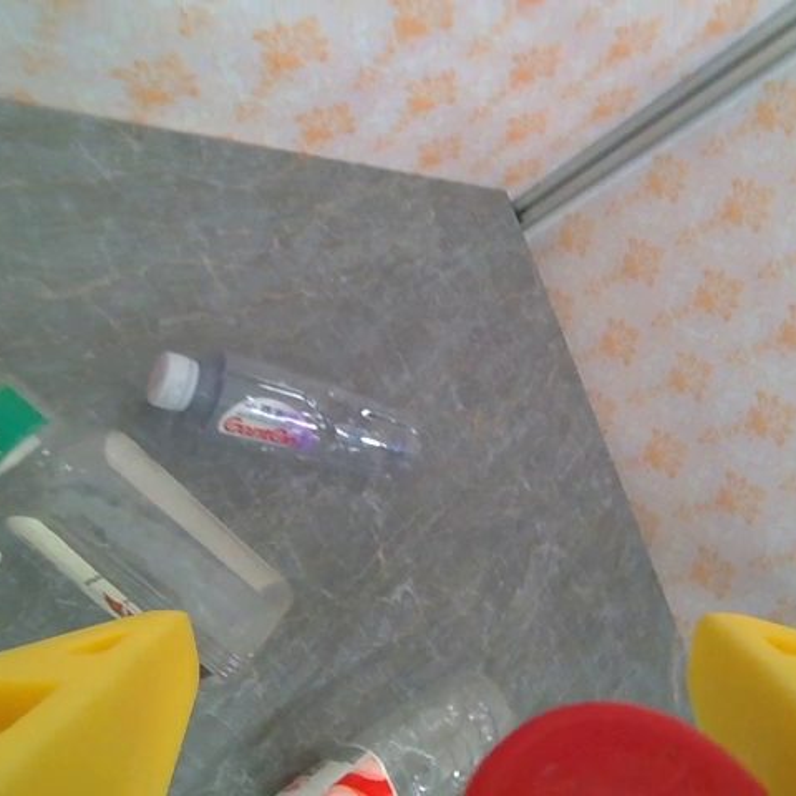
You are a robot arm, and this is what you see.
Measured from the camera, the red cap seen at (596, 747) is 60 mm away.
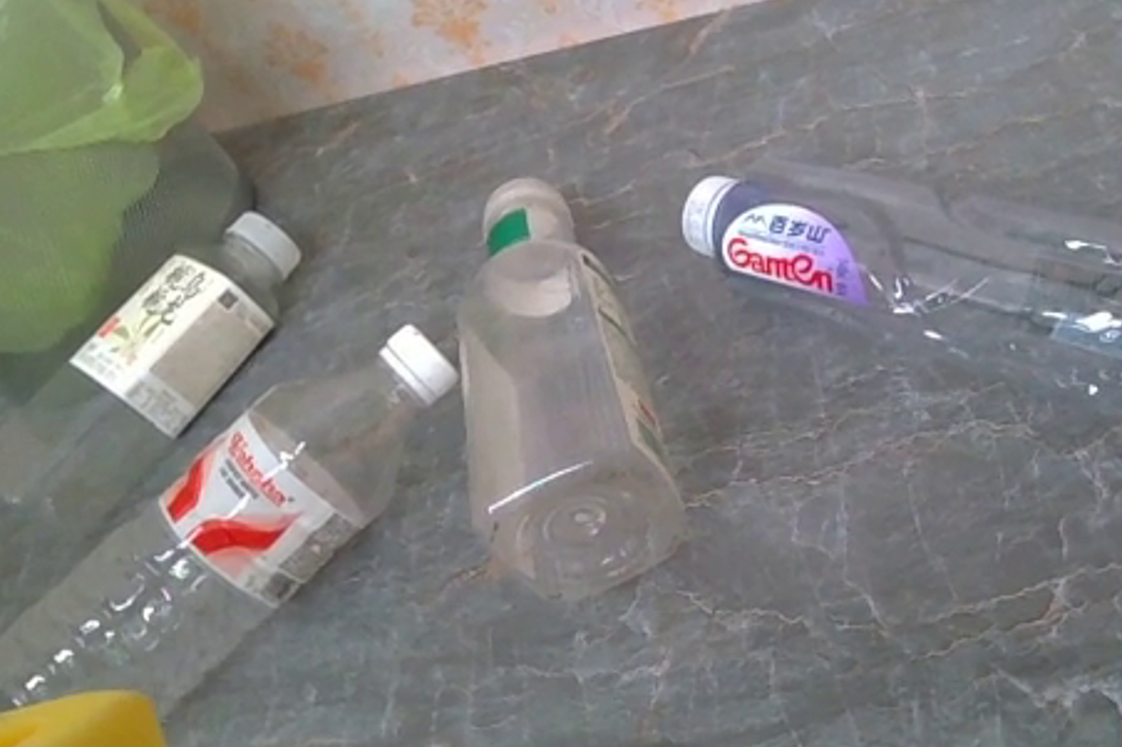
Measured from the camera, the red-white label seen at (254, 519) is 367 mm away.
